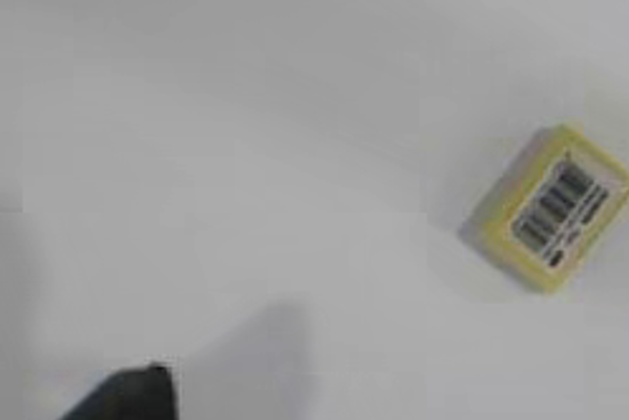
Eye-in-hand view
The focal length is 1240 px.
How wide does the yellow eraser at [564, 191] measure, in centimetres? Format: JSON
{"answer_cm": 3.2}
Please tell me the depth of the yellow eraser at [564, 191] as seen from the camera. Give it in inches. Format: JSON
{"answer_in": 10.4}
